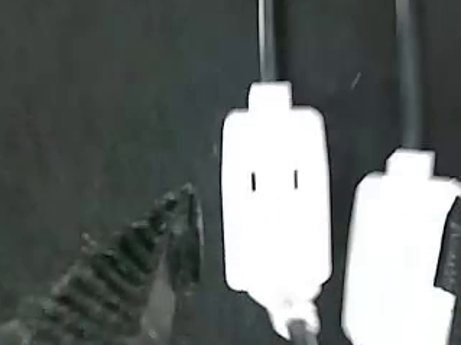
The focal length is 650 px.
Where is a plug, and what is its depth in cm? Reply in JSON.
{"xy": [275, 155], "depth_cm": 18.7}
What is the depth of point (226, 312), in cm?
20.5
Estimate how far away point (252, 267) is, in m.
0.186
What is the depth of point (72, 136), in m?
0.204
